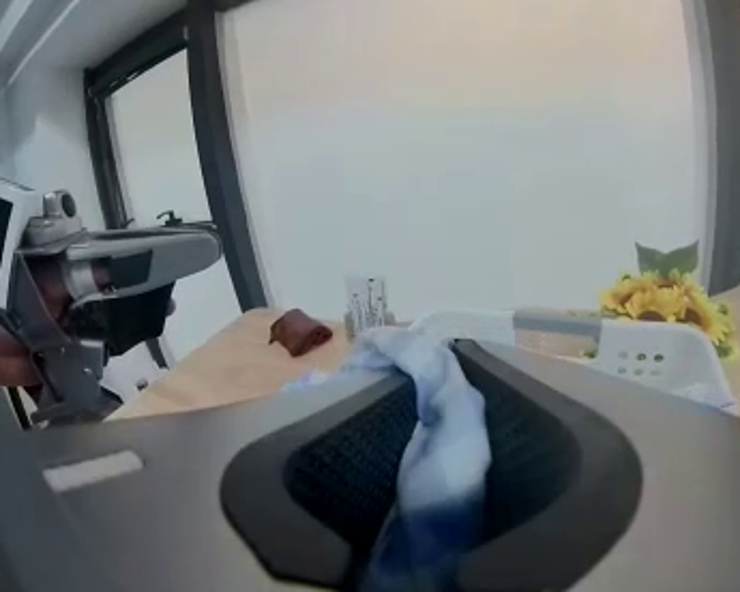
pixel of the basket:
(x=663, y=350)
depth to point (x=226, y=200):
113.6 cm
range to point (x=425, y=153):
88.5 cm
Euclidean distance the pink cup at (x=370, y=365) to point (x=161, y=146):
no pink cup in view
